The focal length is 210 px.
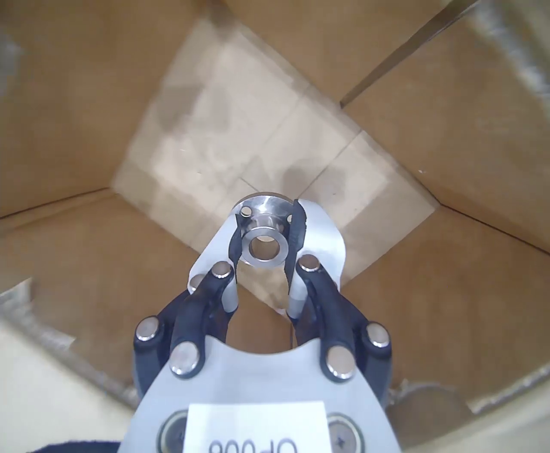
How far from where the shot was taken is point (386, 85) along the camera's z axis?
9.9 centimetres

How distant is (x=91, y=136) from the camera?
0.172 m

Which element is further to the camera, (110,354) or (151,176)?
(151,176)

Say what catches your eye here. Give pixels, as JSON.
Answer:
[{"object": "small metal flange", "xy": [257, 205]}]

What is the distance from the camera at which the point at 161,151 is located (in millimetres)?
219

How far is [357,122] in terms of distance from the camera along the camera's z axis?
0.586ft

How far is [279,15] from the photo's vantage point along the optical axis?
11.4 cm

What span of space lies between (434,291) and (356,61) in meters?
0.159

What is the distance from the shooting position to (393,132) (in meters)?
0.139

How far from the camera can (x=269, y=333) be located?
0.232 meters

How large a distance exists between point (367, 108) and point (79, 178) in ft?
0.839

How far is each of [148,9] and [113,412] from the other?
0.858ft

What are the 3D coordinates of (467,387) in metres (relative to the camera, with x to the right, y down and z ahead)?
(0.107, 0.086, 0.092)

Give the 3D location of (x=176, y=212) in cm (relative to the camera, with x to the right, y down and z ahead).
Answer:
(-10.2, -0.9, 24.0)

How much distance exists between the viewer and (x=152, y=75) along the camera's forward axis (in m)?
0.181

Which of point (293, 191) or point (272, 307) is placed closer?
point (293, 191)

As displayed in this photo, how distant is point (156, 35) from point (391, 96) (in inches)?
7.00
